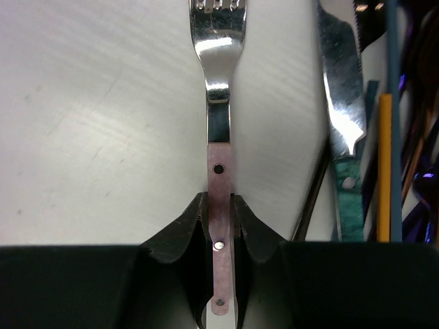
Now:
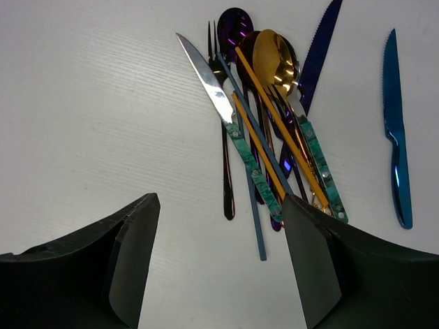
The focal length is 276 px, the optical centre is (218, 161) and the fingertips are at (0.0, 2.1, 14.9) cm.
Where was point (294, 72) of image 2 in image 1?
out of view
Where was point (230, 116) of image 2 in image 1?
[354, 143]
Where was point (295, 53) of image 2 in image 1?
out of view
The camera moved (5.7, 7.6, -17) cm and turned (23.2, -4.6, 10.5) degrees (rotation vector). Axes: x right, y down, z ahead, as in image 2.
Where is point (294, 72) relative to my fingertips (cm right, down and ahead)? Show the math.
In image 1: out of view, so can't triangulate
Depth by eye ≈ 28.6 cm
Right of the camera = (x - centre x) · depth / focal length = (294 - 218) · 28.6 / 276 = 7.9 cm
Down from the camera = (y - centre y) · depth / focal length = (72 - 161) · 28.6 / 276 = -9.2 cm
From the fingertips = (right, down, depth) - fingertips = (7.9, -9.2, 28.6) - (0.0, 2.1, 14.9) = (7.9, -11.3, 13.7) cm
Would the fingertips close on that exact spot? no
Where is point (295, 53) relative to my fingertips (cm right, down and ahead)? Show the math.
In image 1: out of view, so can't triangulate
Depth by eye ≈ 28.8 cm
Right of the camera = (x - centre x) · depth / focal length = (295 - 218) · 28.8 / 276 = 8.0 cm
Down from the camera = (y - centre y) · depth / focal length = (53 - 161) · 28.8 / 276 = -11.3 cm
From the fingertips = (right, down, depth) - fingertips = (8.0, -11.3, 28.8) - (0.0, 2.1, 14.9) = (8.0, -13.4, 13.9) cm
Would the fingertips close on that exact spot? no
